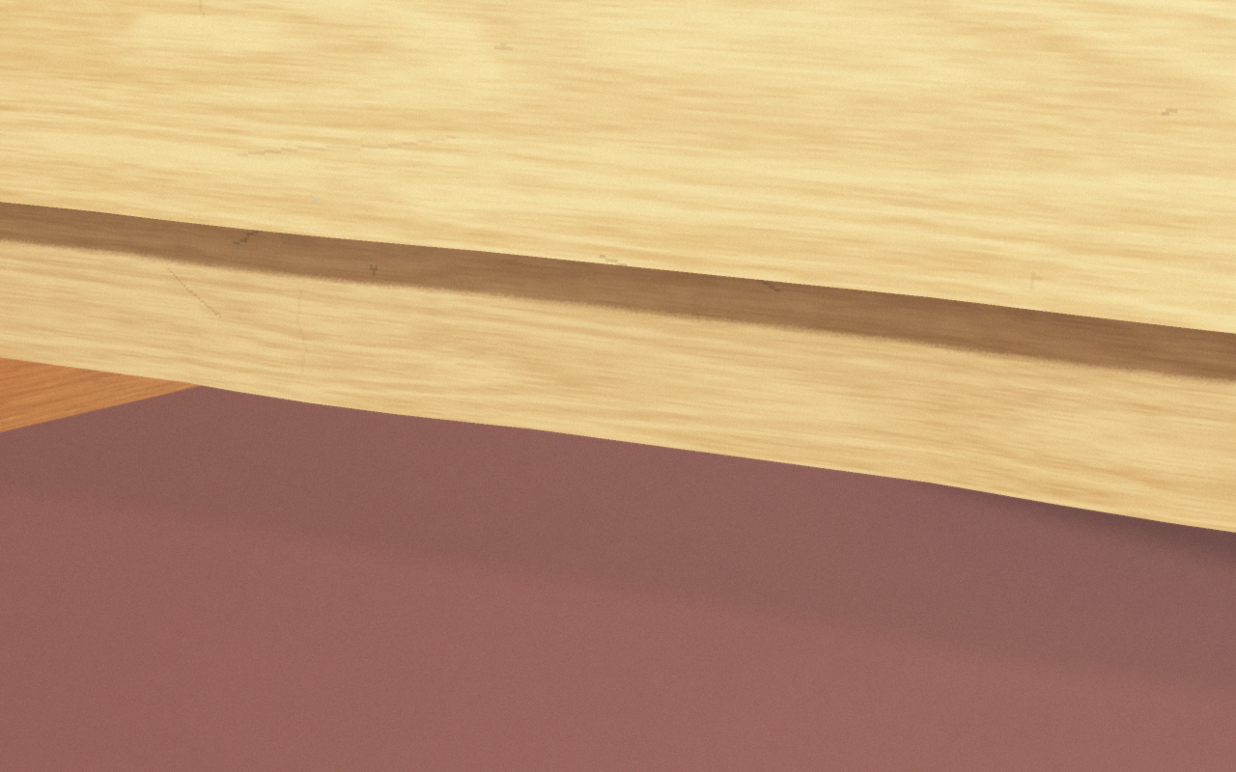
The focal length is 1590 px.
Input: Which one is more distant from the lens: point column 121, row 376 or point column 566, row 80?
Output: point column 121, row 376
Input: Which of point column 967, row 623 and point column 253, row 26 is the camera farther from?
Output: point column 967, row 623
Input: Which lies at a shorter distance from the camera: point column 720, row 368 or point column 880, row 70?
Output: point column 880, row 70
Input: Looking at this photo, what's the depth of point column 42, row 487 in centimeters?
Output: approx. 51.3cm
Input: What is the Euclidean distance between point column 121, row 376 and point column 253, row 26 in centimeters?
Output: approx. 308.9cm
